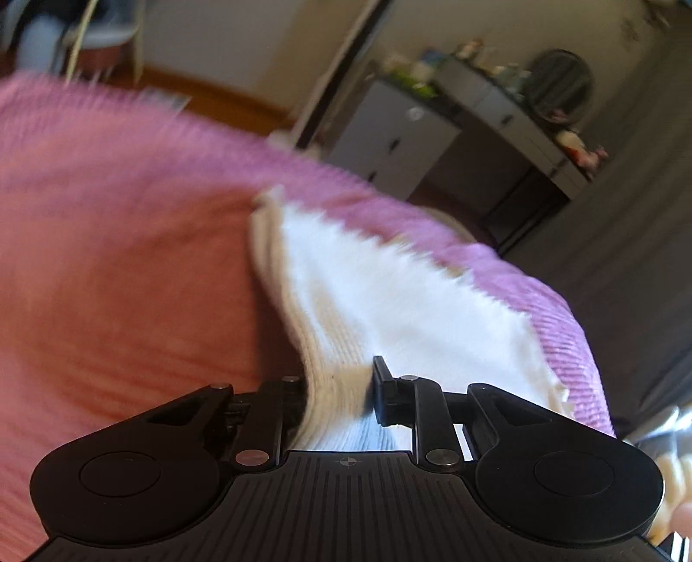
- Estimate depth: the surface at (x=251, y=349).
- 20.4 cm
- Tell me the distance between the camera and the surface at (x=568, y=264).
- 125.5 cm
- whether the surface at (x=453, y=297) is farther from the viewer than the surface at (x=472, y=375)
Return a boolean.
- true
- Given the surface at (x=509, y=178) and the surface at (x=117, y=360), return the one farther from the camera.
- the surface at (x=509, y=178)
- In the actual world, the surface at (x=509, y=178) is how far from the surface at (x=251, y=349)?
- 182.8 cm
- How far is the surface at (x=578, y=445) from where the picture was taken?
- 5.5 cm
